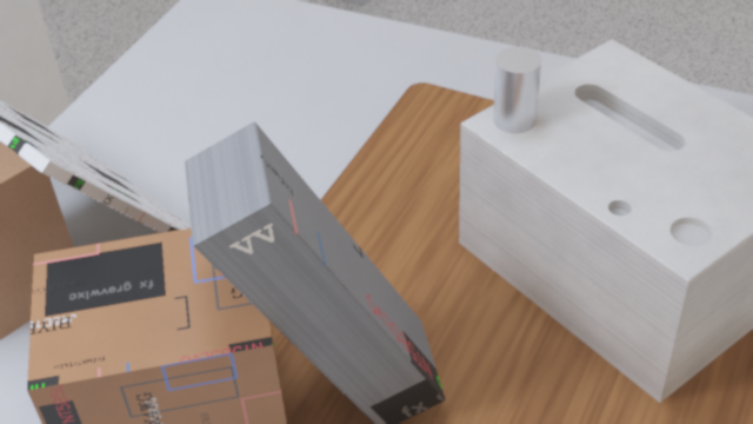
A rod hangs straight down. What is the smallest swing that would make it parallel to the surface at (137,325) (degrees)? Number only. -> 90
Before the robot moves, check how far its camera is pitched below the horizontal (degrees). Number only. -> 43
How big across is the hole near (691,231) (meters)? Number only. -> 0.017
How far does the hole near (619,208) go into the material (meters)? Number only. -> 0.005
